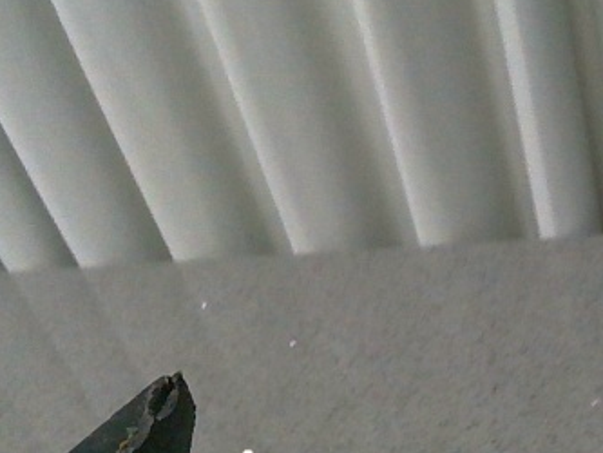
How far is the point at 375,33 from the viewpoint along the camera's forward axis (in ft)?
1.912

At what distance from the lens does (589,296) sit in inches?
20.77

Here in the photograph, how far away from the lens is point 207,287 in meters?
0.751

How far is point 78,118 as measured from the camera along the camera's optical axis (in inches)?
29.80

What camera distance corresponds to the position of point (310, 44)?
0.642m

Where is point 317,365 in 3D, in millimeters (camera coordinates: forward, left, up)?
(565, -14, -108)

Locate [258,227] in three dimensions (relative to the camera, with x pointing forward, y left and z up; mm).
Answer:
(783, 44, -1)

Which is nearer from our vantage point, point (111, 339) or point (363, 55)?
point (363, 55)

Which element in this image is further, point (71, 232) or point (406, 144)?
point (71, 232)

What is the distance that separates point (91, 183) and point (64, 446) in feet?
1.009

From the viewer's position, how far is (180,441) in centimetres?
10.0

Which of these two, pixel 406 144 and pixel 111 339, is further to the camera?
pixel 111 339

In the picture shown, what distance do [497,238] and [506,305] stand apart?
0.134m

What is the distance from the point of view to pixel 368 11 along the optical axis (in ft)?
1.885

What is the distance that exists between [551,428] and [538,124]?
258mm

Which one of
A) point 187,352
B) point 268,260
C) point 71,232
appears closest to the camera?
point 187,352

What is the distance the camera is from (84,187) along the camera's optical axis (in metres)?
0.802

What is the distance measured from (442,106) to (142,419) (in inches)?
22.01

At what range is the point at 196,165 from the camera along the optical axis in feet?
2.424

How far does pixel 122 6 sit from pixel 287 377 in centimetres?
35.5

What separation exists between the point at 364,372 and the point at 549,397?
0.470 ft

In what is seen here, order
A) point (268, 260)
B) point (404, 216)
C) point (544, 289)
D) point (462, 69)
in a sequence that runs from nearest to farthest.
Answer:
point (544, 289) < point (462, 69) < point (404, 216) < point (268, 260)

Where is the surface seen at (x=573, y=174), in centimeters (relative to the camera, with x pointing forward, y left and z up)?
(59.2, -23.2, 4.4)
